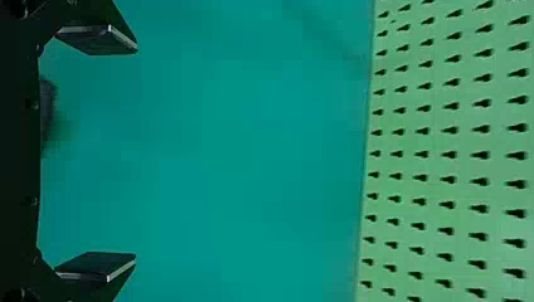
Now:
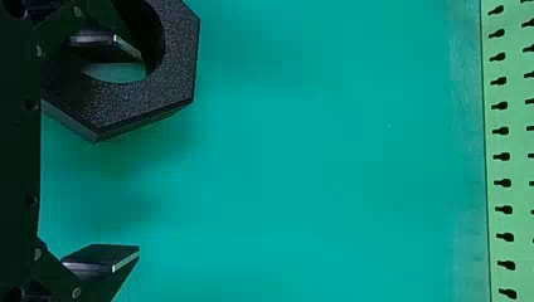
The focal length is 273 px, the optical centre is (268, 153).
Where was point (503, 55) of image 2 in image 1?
[383, 91]
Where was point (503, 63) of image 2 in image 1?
[382, 98]
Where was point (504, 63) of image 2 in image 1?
[382, 98]
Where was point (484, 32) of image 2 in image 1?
[372, 68]
